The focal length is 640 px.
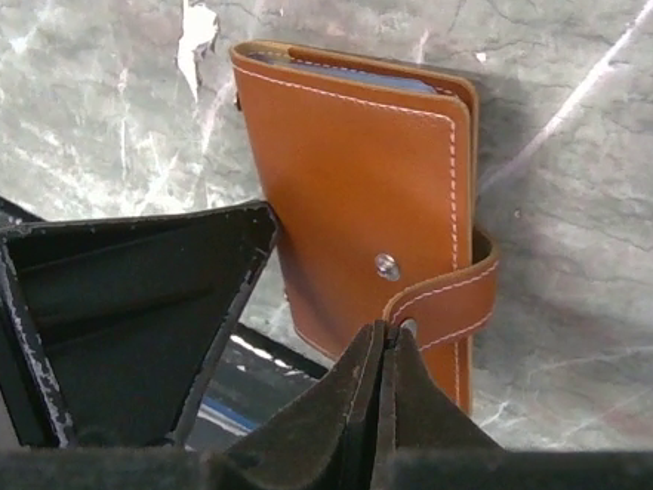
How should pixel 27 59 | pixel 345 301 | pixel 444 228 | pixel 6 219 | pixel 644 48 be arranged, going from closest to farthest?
pixel 644 48
pixel 444 228
pixel 345 301
pixel 27 59
pixel 6 219

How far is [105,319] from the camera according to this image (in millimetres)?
171

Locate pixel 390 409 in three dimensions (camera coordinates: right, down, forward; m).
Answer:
(0.009, 0.023, 0.091)

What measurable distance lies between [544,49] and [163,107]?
0.444ft

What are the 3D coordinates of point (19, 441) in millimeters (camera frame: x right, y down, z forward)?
(-65, 43, 147)

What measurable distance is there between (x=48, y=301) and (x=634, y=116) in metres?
0.147

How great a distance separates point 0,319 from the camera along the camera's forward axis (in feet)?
0.510

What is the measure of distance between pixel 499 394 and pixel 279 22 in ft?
0.455

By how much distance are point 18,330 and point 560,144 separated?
133 mm

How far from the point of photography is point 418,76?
0.500 feet

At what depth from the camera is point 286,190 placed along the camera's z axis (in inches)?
7.62

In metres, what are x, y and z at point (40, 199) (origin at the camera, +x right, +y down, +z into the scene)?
(-0.130, -0.021, 0.315)

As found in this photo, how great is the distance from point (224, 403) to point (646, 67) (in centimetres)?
25.8

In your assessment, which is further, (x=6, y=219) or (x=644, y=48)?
(x=6, y=219)

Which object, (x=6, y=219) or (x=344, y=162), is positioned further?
(x=6, y=219)

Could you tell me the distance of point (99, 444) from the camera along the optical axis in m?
0.158

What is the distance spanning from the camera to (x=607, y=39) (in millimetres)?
133

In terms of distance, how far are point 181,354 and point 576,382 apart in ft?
0.389

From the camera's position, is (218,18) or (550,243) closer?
(550,243)

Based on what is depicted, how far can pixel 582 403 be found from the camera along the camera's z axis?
7.74 inches

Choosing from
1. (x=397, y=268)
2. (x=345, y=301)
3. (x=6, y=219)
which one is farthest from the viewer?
(x=6, y=219)

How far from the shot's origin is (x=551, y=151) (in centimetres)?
15.5

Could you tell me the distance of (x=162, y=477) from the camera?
0.033m
